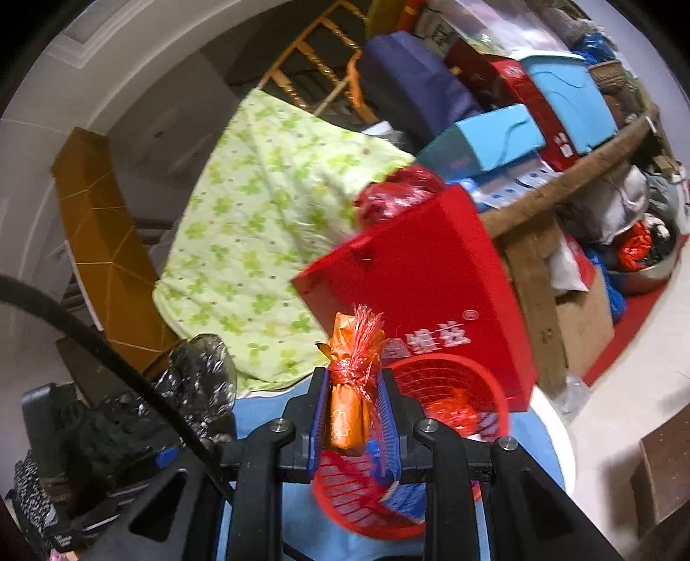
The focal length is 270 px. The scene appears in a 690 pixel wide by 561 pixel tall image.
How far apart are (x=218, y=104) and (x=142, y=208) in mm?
1715

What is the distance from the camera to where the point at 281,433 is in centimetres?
7.2

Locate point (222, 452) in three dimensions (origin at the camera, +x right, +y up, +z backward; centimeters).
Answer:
(-3.8, -4.4, -6.4)

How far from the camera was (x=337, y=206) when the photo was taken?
0.755m

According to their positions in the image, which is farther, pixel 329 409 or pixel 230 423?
pixel 230 423

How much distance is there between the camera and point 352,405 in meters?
0.103

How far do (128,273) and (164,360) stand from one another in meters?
0.544

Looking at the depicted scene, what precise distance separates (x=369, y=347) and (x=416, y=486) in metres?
0.182

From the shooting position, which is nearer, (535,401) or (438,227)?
(438,227)

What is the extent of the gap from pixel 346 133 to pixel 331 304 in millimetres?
678

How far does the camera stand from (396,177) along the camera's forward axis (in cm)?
49.5

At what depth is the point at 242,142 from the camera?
1.124 m

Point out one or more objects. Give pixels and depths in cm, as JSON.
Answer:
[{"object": "green-patterned quilt", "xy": [259, 233], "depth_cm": 118.6}, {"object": "red paper bag", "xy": [431, 285], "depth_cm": 28.7}, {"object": "wooden shelf", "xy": [561, 190], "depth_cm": 39.9}, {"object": "black bag", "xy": [194, 380], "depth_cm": 16.4}]

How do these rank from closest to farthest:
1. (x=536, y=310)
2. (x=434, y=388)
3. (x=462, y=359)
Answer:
(x=462, y=359) → (x=434, y=388) → (x=536, y=310)

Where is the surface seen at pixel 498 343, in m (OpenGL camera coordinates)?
(0.181, -0.048, -0.283)

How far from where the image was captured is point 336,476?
0.283 m

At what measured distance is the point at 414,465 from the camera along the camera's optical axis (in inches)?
2.47

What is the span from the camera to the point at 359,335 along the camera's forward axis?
0.123 metres
